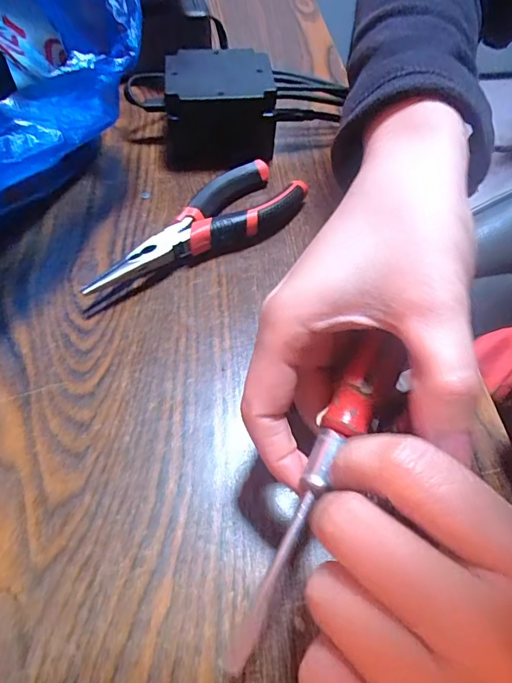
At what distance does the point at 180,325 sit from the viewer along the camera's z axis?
252 mm

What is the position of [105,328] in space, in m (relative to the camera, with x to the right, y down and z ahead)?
(-0.084, -0.007, 0.249)

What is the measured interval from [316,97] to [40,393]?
0.278 metres

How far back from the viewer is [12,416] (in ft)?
0.715

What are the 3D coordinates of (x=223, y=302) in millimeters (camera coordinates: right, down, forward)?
(-19, -23, 262)

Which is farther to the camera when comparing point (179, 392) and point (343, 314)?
point (179, 392)

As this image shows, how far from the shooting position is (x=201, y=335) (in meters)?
0.249

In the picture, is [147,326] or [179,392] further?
[147,326]

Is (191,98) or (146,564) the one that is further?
(191,98)

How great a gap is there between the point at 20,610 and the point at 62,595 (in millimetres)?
16

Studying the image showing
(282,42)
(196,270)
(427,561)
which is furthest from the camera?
(282,42)

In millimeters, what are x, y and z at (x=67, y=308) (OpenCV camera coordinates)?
(-108, -19, 256)

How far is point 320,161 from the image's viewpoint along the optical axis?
34.1 centimetres

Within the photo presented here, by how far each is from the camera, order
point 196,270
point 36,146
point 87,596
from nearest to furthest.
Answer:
point 87,596, point 36,146, point 196,270

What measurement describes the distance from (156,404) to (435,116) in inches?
6.75

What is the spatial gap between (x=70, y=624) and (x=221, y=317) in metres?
0.158

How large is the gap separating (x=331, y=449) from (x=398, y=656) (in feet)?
0.211

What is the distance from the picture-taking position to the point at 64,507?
0.635 ft

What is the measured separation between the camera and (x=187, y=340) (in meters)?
0.247

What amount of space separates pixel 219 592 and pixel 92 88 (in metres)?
0.266

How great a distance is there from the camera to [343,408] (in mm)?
157

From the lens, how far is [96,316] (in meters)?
0.254

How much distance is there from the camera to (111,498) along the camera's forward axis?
197 mm
